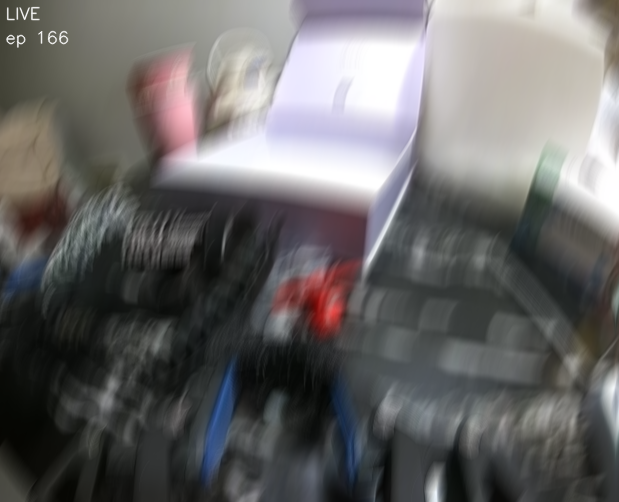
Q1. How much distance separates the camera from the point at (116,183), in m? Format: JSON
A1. {"estimate_m": 0.893}

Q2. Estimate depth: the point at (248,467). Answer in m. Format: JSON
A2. {"estimate_m": 0.107}

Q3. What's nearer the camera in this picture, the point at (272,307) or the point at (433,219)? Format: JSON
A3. {"estimate": "point at (272,307)"}

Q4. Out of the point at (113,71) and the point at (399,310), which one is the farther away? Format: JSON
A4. {"estimate": "point at (113,71)"}

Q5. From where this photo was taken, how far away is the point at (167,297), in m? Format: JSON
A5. {"estimate_m": 0.169}

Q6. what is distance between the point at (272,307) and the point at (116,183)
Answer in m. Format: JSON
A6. {"estimate_m": 1.036}

